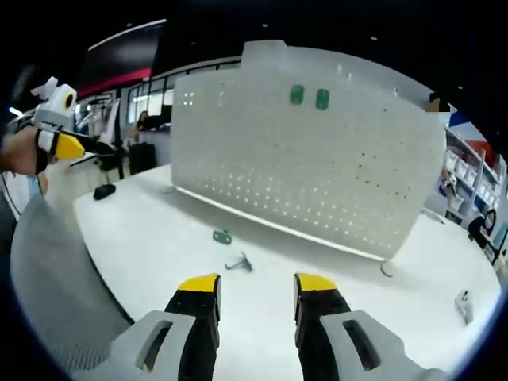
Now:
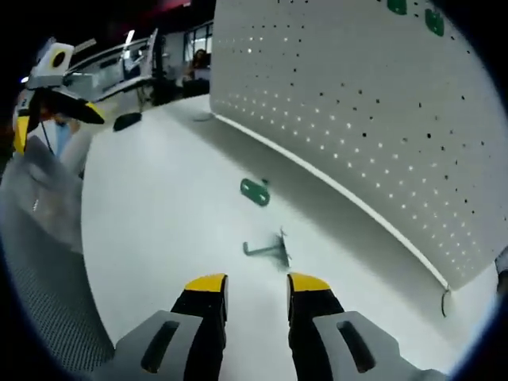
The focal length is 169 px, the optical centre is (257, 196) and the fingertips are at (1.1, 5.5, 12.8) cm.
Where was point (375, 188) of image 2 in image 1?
[314, 224]
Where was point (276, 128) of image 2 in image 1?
[228, 196]
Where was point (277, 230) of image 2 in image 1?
[240, 254]
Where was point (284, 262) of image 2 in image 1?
[248, 269]
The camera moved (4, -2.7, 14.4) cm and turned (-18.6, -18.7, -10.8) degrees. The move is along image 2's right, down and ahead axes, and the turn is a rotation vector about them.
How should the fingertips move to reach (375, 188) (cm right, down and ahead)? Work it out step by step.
In image 1: (314, 224)
Lens distortion: too large to triangulate
Estimated depth ≈ 19.8 cm
Right of the camera ≈ 17.0 cm
Down from the camera ≈ -1.1 cm
From the fingertips = (right, down, depth) − fingertips = (17.0, -1.1, 19.8) − (1.1, 5.5, 12.8) = (15.9, -6.6, 7.0) cm
Between the fingers? no
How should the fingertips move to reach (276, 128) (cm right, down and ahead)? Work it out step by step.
In image 1: (228, 196)
Lens distortion: too large to triangulate
Estimated depth ≈ 28.3 cm
Right of the camera ≈ 3.5 cm
Down from the camera ≈ -12.1 cm
From the fingertips = (right, down, depth) − fingertips = (3.5, -12.1, 28.3) − (1.1, 5.5, 12.8) = (2.4, -17.6, 15.5) cm
Between the fingers? no
